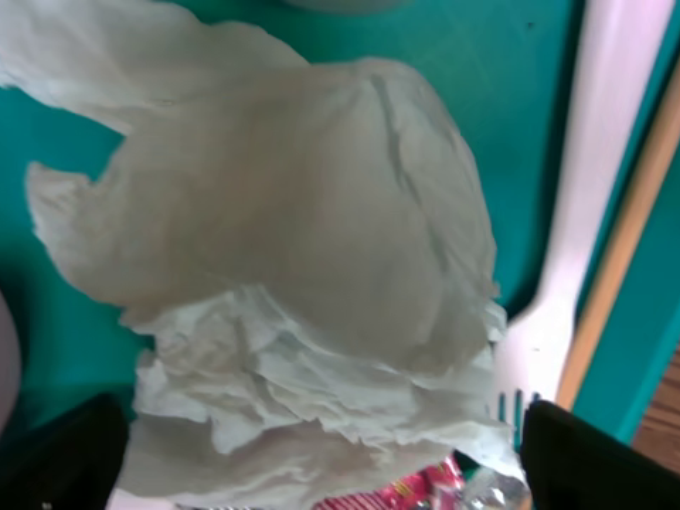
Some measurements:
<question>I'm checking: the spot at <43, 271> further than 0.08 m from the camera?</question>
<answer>yep</answer>
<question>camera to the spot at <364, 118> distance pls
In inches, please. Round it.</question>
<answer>3 in</answer>
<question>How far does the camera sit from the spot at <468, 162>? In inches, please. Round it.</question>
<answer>3 in</answer>
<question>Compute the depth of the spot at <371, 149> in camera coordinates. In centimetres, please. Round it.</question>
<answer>8 cm</answer>
